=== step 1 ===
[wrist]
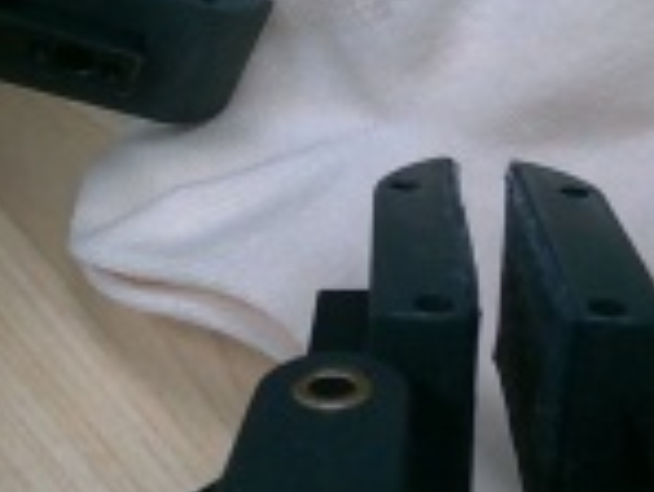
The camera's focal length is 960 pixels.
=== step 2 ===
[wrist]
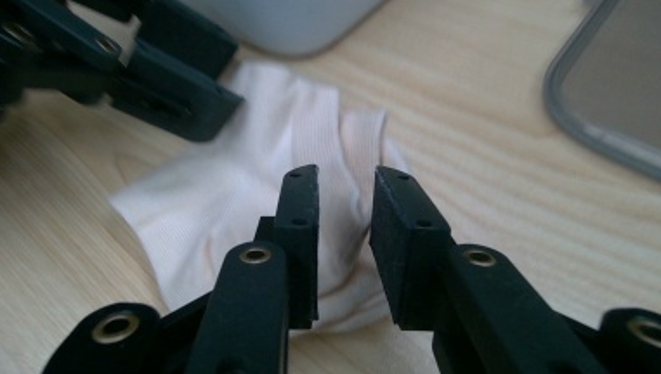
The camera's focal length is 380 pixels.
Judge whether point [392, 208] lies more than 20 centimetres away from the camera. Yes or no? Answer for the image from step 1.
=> No
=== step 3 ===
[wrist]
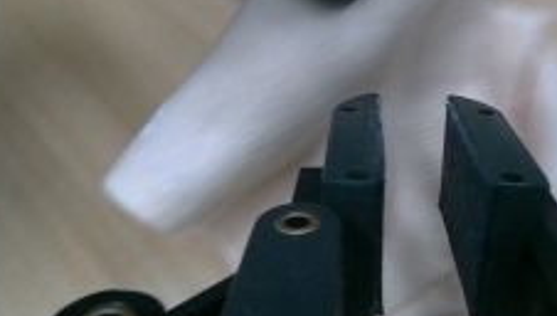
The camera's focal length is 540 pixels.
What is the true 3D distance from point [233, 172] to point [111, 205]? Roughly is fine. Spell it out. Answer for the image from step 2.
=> Six centimetres
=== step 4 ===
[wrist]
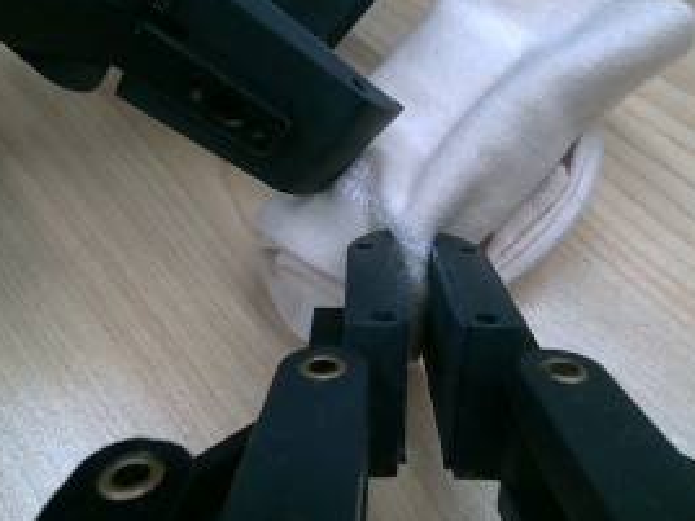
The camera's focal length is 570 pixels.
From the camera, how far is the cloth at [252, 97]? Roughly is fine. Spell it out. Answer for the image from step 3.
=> Eleven centimetres
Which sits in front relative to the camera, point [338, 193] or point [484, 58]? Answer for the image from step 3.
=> Point [338, 193]
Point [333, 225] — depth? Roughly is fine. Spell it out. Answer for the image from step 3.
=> Seven centimetres
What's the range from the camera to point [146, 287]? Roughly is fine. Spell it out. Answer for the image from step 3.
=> Fourteen centimetres
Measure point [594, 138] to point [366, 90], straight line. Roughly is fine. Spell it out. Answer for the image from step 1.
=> Three centimetres
